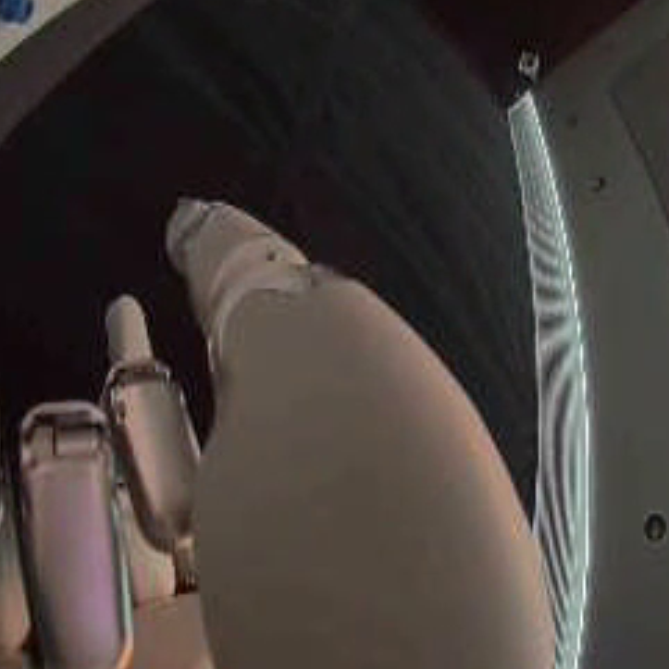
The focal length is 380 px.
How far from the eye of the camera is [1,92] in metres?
0.190

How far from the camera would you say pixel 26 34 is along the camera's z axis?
6.97 inches

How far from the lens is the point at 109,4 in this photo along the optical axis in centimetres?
27.9

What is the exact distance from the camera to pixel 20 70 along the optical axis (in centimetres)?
20.2

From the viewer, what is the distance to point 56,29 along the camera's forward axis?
0.718 ft

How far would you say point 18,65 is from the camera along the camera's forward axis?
0.194 meters
